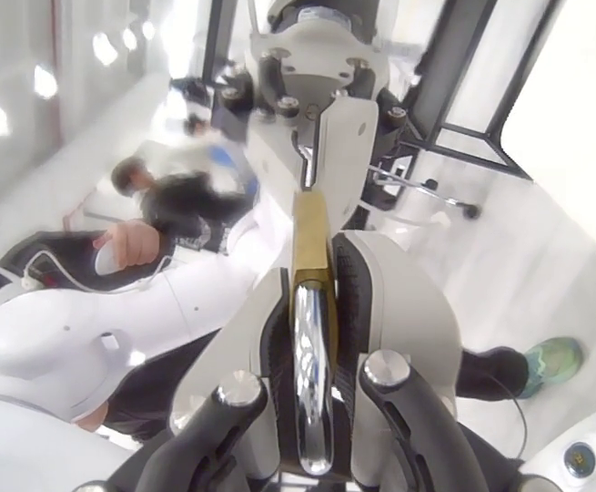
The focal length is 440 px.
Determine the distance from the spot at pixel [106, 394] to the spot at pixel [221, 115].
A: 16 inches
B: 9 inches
A
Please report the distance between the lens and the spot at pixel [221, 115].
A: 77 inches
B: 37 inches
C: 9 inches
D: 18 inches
C
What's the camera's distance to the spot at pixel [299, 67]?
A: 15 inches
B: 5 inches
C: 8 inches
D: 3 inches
C
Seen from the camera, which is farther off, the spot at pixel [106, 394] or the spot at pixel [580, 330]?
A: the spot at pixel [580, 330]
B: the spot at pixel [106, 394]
A
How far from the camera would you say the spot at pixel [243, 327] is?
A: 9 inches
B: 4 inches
B
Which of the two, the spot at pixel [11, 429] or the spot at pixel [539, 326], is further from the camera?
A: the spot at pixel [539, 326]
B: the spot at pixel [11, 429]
A
